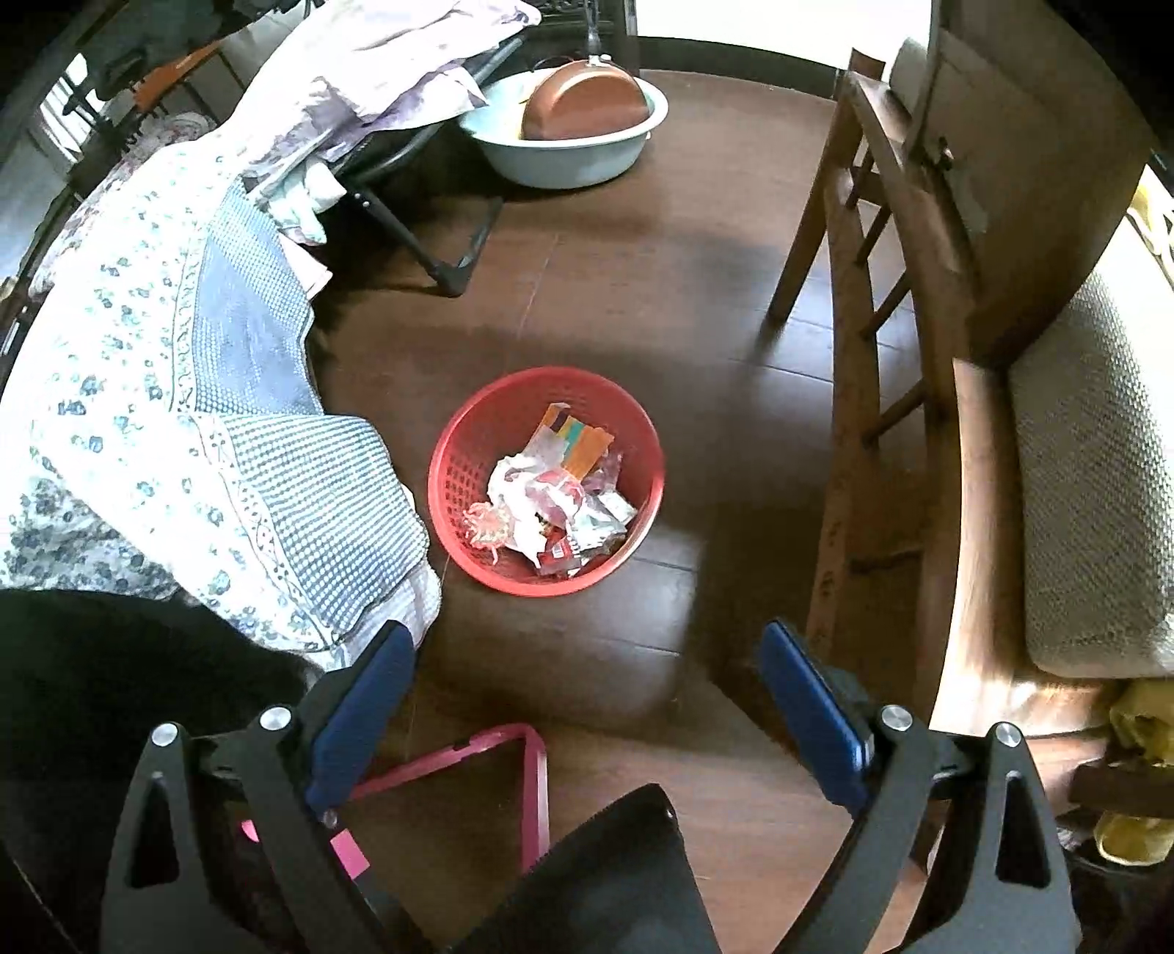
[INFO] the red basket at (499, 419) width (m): 0.210
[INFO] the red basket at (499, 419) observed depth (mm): 448
